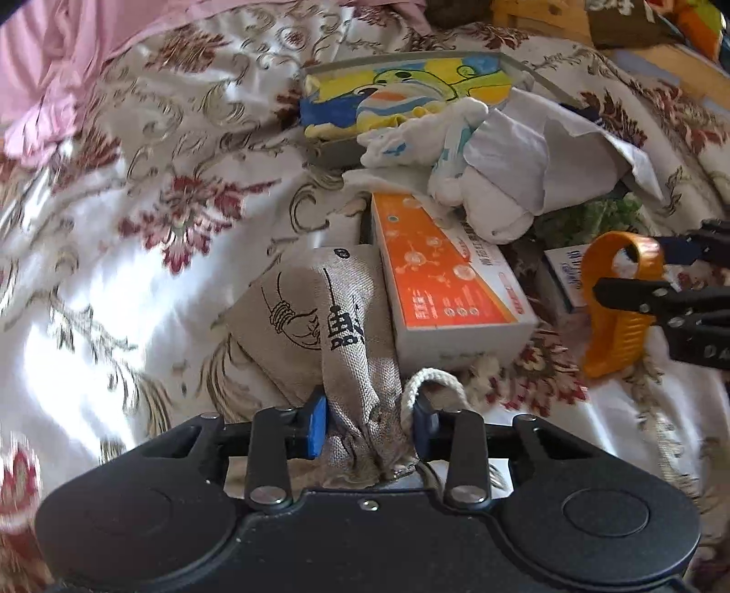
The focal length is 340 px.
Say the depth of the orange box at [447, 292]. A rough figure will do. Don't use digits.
Eighteen centimetres
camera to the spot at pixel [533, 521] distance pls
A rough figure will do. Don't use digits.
Five centimetres
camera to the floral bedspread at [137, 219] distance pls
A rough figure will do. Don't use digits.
Twenty-six centimetres
